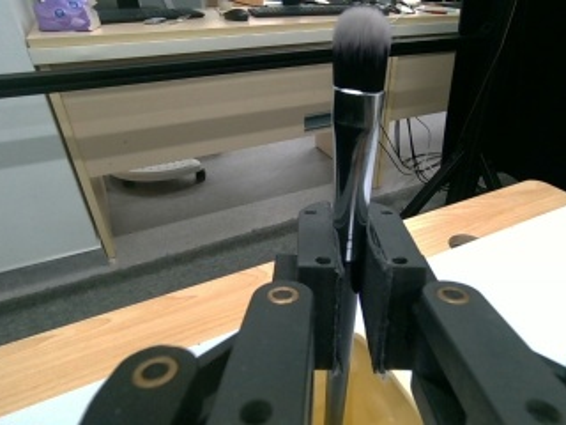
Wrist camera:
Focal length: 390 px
<question>Find the depth of the brush at (361, 107).</question>
<answer>3.1 in</answer>
<question>I want to know how far the cup at (379, 401) is from the camera.</question>
<answer>8.0 in</answer>
<question>How far is the brush at (361, 107) to the cup at (379, 401)?</question>
<answer>7.1 in</answer>
